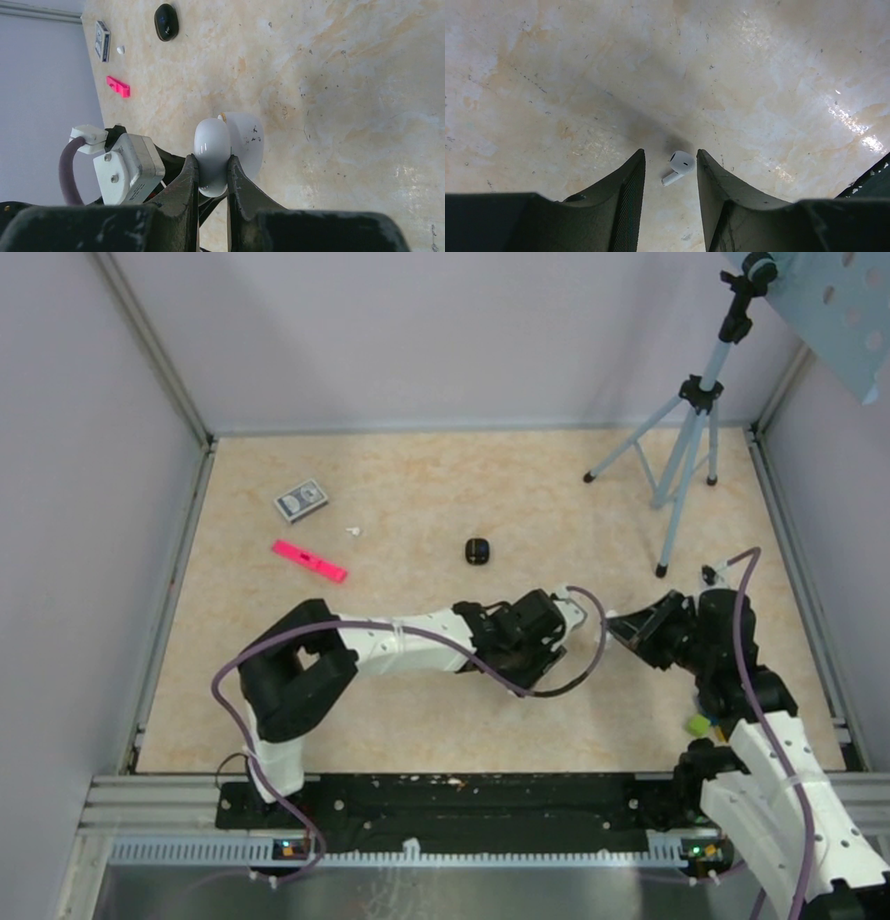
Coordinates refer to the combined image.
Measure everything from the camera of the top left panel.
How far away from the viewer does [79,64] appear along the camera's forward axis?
0.82 m

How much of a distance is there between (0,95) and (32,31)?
0.772 feet

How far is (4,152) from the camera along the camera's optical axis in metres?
0.66

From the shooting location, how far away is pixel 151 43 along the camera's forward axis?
440 millimetres

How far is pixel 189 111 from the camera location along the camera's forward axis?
376 mm

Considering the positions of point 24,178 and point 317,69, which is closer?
point 317,69

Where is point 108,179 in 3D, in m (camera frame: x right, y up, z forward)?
(-0.082, -0.037, 0.163)

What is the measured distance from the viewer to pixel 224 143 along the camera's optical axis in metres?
0.13

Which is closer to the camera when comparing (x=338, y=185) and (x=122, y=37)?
(x=338, y=185)

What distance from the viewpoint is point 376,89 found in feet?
0.58

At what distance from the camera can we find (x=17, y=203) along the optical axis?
0.16 meters

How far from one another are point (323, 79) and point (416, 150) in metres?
0.09

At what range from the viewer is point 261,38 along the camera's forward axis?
9.83 inches

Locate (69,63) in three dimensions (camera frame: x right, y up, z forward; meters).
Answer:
(-0.545, 0.231, 0.800)

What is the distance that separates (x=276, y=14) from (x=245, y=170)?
16.9cm

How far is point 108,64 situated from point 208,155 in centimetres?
64.7

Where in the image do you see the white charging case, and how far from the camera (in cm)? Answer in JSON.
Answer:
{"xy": [213, 139], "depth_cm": 12.9}

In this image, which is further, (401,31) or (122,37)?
(122,37)
